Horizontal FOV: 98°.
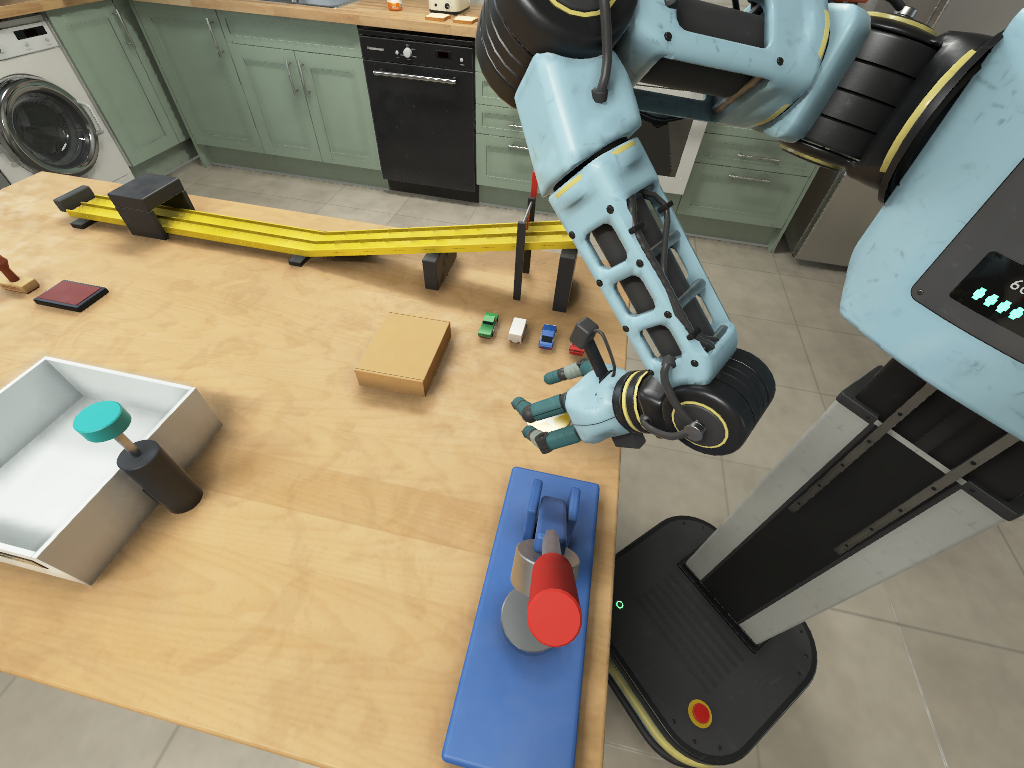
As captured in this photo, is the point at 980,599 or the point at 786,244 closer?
the point at 980,599

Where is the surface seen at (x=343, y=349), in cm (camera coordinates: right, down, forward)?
(-31.5, -6.4, 82.7)

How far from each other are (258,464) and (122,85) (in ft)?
10.274

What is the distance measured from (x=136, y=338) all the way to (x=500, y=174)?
2220 millimetres

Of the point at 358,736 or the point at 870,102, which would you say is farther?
the point at 358,736

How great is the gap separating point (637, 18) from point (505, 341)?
606mm

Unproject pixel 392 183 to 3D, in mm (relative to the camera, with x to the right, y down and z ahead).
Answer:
(-774, -1298, 2865)

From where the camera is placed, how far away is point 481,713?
1.486 ft

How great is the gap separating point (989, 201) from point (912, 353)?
0.120 metres

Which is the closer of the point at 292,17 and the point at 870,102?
the point at 870,102

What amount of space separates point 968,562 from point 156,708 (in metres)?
2.054

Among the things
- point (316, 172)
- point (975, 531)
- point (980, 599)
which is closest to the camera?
point (975, 531)

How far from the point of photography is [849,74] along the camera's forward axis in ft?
1.125

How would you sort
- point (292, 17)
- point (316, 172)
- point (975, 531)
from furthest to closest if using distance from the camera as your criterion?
point (316, 172)
point (292, 17)
point (975, 531)

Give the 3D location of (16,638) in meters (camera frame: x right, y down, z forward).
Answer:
(-0.557, 0.286, 0.497)

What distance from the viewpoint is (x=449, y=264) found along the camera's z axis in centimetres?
100.4

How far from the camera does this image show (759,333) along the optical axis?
82.82 inches

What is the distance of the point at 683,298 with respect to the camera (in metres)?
0.315

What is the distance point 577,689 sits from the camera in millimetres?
471

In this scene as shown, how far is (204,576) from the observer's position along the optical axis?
55.0 cm

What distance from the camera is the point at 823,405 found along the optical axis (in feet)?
5.956

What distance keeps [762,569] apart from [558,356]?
58.1cm

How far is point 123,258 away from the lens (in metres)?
0.985
